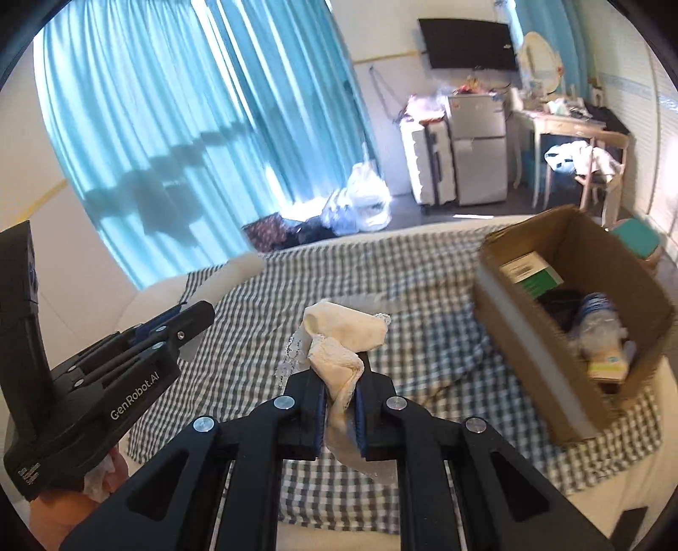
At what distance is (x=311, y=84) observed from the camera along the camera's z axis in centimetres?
158.1

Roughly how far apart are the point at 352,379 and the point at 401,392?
0.924 feet

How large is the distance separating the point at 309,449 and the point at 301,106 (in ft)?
7.33

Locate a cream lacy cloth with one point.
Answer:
(343,335)

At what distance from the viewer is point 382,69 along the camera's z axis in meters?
1.40

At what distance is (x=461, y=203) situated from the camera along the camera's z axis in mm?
1668

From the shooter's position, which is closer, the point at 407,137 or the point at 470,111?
the point at 470,111

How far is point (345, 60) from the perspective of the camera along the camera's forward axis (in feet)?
4.53

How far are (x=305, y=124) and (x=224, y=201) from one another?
3.231 ft

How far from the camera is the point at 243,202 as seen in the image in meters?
1.80

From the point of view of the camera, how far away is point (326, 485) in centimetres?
27.6

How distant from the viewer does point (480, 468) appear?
0.153 ft

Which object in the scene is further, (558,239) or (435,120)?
(435,120)

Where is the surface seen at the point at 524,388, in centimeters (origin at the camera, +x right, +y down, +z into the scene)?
(26.2, 14.6, 28.0)

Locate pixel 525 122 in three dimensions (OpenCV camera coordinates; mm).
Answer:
(1308, -1139, 1210)

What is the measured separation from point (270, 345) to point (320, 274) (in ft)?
0.61

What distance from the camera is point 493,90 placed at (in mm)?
1292

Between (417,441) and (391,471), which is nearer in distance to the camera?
(417,441)
